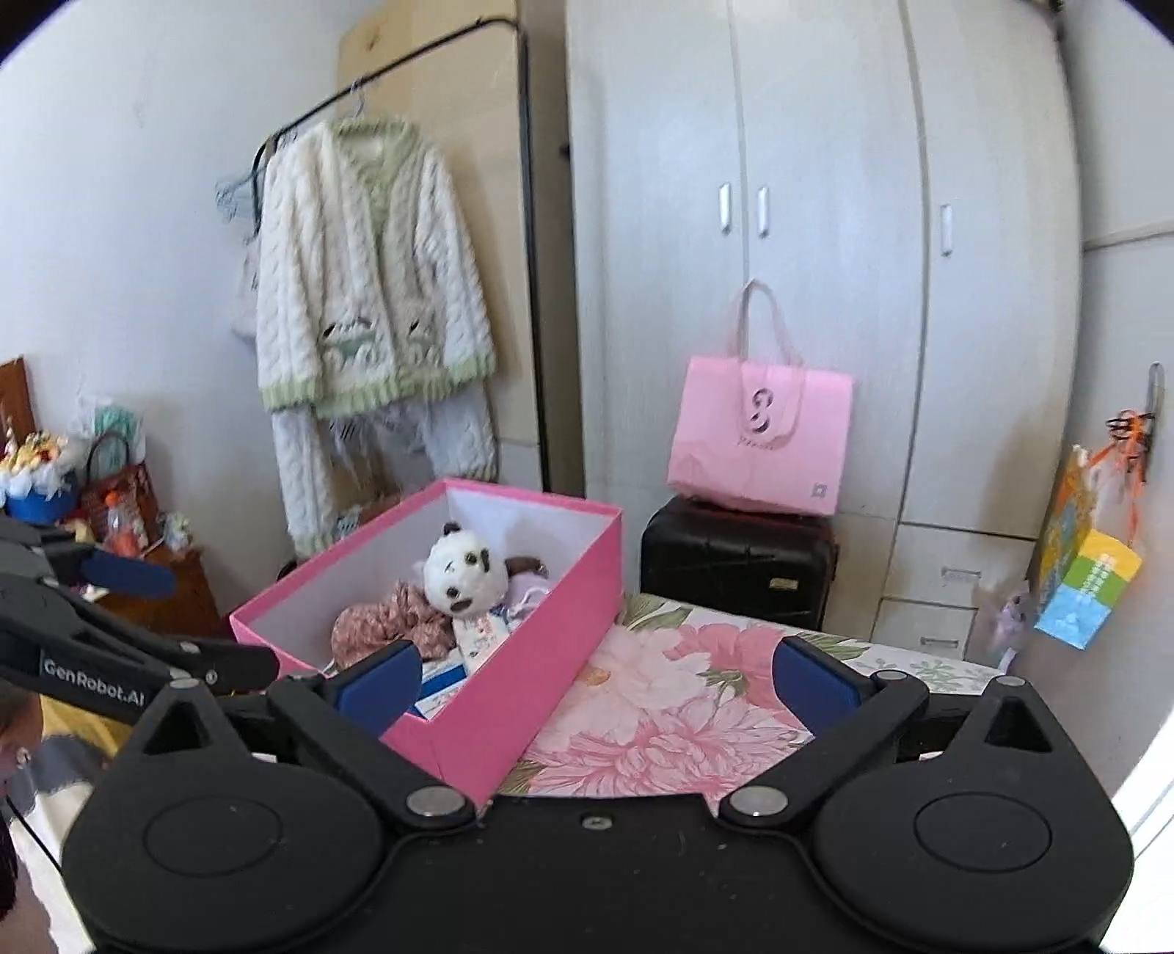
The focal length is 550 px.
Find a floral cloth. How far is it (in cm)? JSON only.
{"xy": [674, 707], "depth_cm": 41.7}
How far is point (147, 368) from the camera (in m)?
1.056
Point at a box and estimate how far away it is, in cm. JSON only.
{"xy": [470, 746], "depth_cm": 30.3}
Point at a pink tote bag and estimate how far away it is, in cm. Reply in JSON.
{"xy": [760, 439], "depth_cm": 94.0}
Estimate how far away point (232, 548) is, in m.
1.407
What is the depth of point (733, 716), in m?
0.404
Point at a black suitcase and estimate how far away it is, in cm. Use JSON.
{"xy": [768, 568], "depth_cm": 91.8}
